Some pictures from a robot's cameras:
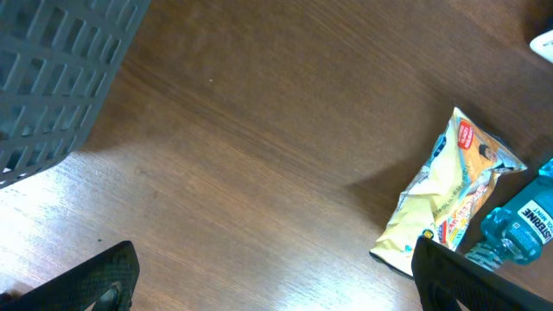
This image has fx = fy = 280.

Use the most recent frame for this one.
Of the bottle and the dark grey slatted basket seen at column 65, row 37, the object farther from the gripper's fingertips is the bottle.
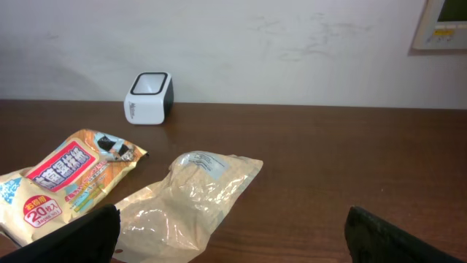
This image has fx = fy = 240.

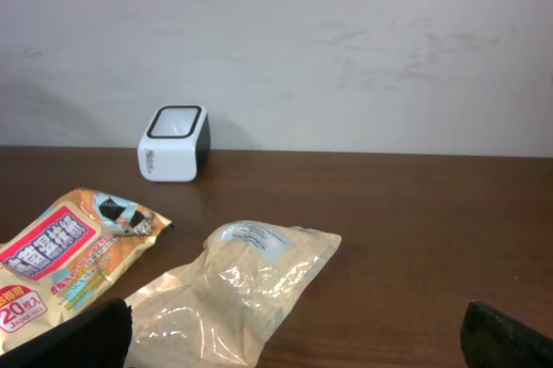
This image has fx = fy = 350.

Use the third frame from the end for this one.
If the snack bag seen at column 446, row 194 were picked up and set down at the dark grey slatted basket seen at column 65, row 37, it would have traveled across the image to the left.
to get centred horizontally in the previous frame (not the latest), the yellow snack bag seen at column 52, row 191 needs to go right.
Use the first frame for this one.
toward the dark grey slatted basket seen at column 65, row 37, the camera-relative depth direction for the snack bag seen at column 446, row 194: closer
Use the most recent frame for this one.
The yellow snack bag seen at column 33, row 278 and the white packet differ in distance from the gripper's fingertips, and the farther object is the yellow snack bag.
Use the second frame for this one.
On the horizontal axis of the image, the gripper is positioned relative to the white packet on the right.
